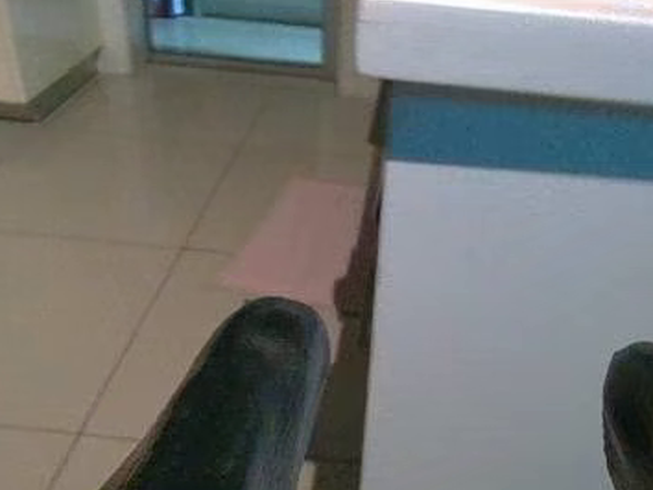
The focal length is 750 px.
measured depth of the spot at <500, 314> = 41.1 cm
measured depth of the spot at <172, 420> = 7.3 cm
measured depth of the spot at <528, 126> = 34.9 cm
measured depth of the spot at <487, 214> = 38.0 cm
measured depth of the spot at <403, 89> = 35.0 cm
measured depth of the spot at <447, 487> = 48.8 cm
